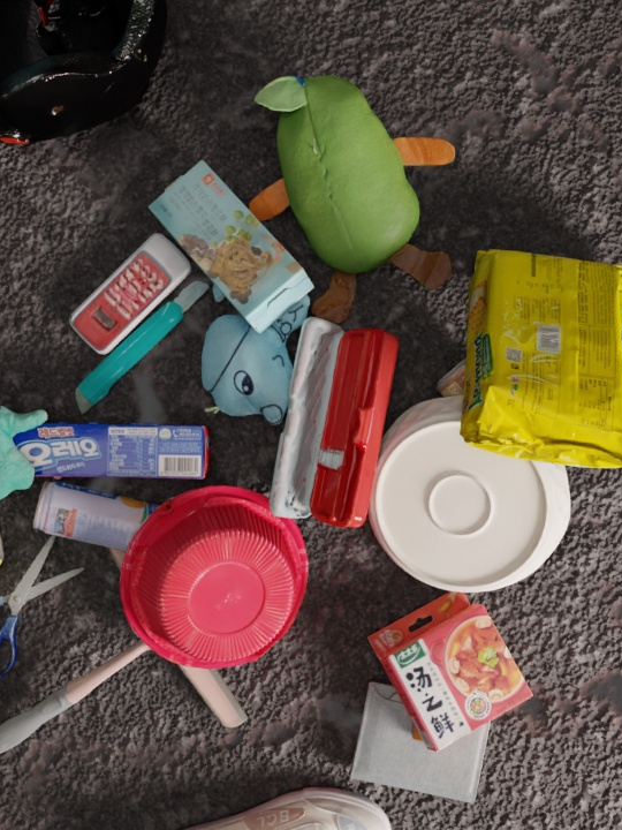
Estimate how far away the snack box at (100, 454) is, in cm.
107.1
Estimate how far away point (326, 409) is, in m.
1.001
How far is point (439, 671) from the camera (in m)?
1.030
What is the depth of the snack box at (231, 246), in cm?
105.3
